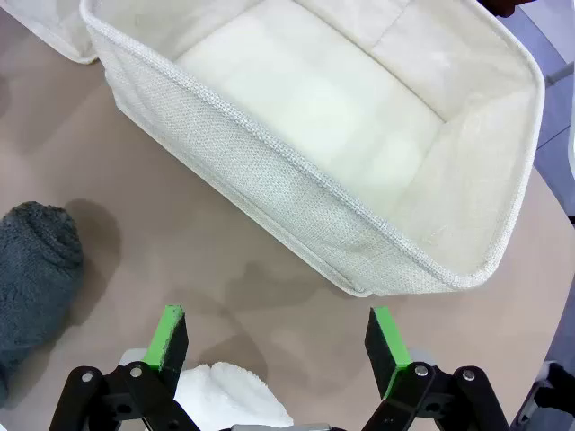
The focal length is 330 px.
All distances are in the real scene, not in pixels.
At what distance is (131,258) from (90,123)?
119 mm

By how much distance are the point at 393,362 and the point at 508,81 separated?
24.5 centimetres

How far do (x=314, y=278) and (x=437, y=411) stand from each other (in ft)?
0.550

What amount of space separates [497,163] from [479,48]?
4.69 inches

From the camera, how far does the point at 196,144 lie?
17.9cm

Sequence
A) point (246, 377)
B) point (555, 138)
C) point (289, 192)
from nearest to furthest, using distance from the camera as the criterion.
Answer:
point (289, 192)
point (246, 377)
point (555, 138)

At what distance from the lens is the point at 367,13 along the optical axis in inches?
10.23

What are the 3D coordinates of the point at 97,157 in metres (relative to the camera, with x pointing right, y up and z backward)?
(-0.153, 0.052, -0.228)

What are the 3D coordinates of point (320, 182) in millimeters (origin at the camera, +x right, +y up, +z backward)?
(13, 15, -127)

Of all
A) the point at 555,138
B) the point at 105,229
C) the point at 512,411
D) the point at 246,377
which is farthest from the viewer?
the point at 555,138

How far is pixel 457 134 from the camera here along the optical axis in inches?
9.96

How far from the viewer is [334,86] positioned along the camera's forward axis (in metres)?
0.271

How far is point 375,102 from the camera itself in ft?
0.910

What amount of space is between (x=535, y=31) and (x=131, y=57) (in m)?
2.286

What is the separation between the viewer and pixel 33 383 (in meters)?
0.193

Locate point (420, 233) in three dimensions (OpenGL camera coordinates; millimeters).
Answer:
(89, -7, -208)

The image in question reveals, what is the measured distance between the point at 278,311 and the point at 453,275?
0.479 ft

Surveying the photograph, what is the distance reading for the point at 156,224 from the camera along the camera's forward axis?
0.762ft

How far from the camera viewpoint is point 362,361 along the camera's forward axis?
0.822ft

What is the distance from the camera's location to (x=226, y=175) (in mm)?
188

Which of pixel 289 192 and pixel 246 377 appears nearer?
pixel 289 192

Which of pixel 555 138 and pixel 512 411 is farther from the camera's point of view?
pixel 555 138

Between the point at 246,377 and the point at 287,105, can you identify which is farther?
the point at 287,105
